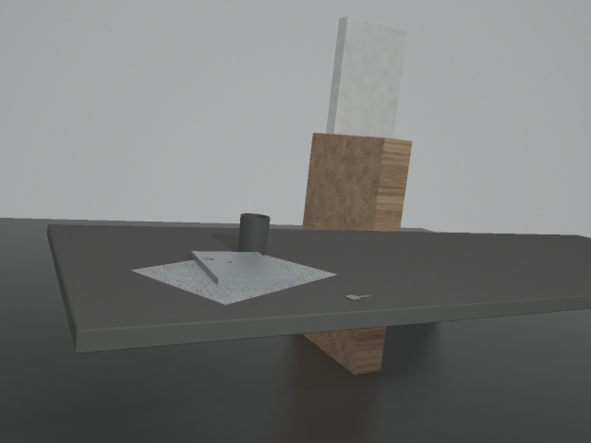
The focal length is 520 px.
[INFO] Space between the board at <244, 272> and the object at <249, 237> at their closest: 7 millimetres
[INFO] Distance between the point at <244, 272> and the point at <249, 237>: 181 millimetres
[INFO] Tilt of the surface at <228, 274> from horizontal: 1 deg
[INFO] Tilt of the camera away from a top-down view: 81 deg
